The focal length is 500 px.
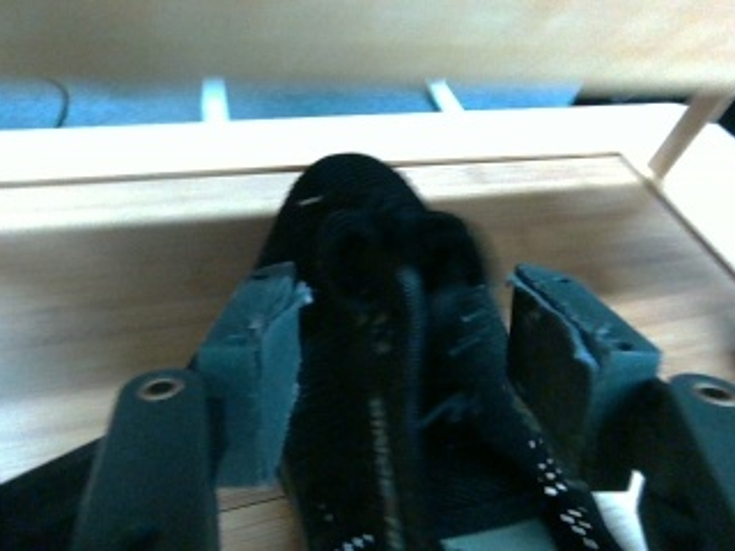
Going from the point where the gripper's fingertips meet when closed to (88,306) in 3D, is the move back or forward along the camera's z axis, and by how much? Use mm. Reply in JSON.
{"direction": "forward", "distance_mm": 107}

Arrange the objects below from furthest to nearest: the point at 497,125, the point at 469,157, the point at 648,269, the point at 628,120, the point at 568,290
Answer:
the point at 628,120, the point at 497,125, the point at 469,157, the point at 648,269, the point at 568,290

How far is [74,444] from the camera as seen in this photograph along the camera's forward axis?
18.3 centimetres

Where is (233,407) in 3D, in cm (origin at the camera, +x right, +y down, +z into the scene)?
(-2.0, 2.0, 7.3)

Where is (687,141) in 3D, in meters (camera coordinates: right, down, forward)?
(0.218, -0.092, 0.343)

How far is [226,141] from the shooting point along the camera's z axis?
0.31 m

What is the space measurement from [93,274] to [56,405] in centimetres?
6.6

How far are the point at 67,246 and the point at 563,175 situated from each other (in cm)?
31.3

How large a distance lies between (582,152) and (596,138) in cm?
2.7

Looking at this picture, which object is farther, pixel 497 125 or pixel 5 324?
pixel 497 125

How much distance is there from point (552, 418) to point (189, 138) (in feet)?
0.93

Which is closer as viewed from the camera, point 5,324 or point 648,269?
point 5,324

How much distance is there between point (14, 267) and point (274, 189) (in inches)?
5.33

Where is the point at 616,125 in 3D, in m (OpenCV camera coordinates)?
(0.204, -0.123, 0.411)

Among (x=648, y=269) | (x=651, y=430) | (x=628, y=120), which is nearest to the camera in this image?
(x=651, y=430)

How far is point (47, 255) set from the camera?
0.23 metres

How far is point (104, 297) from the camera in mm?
225

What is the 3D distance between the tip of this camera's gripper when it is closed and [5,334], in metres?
0.18

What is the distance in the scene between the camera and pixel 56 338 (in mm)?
208

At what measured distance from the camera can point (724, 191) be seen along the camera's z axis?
377mm

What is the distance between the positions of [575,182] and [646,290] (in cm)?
9.6

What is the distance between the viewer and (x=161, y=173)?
0.28m

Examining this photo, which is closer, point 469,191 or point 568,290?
point 568,290

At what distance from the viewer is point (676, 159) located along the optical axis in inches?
13.94

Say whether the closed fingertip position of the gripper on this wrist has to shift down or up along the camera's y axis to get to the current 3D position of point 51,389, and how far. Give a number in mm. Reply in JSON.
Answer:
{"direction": "down", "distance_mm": 38}

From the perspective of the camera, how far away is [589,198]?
34.4cm

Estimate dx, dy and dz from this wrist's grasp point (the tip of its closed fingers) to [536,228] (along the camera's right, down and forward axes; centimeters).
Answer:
(9.9, -3.7, 20.1)
